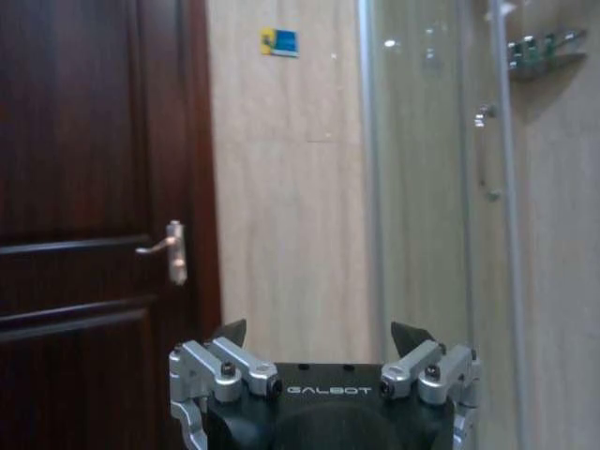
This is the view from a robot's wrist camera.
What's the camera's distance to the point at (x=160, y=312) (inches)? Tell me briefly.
The camera is separated from the point at (x=160, y=312) by 36.3in.
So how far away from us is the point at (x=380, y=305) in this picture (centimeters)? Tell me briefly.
The estimated depth of the point at (x=380, y=305) from the camera is 102.6cm.
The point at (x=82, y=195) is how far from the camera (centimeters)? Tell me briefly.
Along the camera's viewing axis, the point at (x=82, y=195) is 85.8cm out.
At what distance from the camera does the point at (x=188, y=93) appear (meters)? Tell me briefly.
Along the camera's viewing axis, the point at (x=188, y=93) is 0.864m out.
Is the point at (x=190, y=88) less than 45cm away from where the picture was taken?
No.
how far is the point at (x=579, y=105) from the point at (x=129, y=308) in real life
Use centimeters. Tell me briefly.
The point at (x=129, y=308) and the point at (x=579, y=105) are 169.8cm apart.
